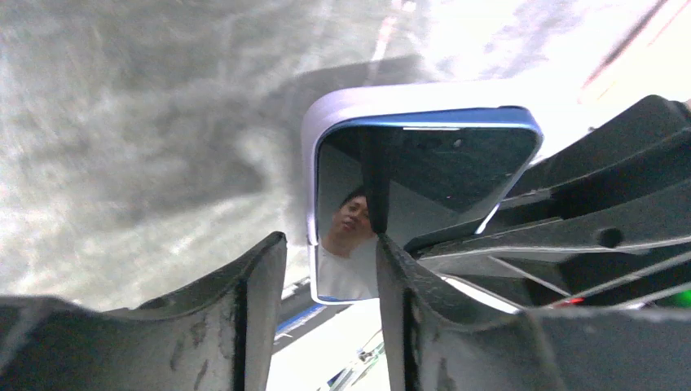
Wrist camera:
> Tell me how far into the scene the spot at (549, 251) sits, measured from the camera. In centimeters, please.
15.0 centimetres
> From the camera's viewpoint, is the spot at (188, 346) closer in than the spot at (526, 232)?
yep
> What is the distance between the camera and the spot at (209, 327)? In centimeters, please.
7.7 centimetres
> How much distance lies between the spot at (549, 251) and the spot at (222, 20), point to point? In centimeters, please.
15.1 centimetres
